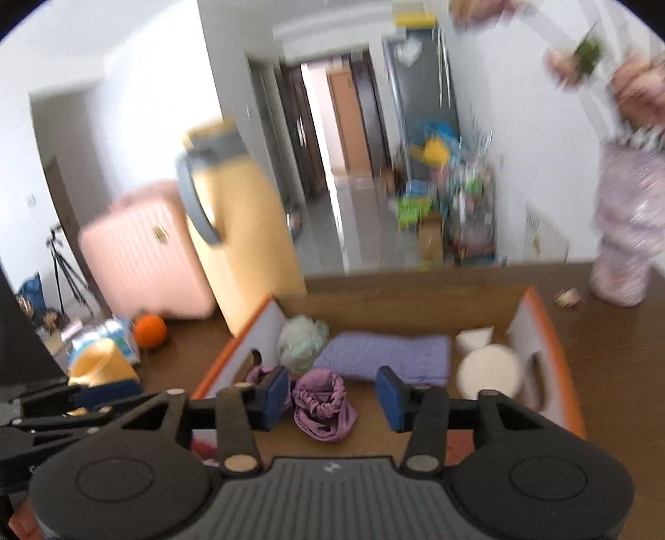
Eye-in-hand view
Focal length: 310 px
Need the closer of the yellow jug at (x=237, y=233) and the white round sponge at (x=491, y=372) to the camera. white round sponge
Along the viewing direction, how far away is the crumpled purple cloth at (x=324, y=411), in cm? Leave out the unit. 27.0
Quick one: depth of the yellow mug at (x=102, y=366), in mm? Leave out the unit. 342
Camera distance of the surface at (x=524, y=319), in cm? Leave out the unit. 30.0
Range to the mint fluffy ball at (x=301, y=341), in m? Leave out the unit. 0.354
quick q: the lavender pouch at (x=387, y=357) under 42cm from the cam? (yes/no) yes
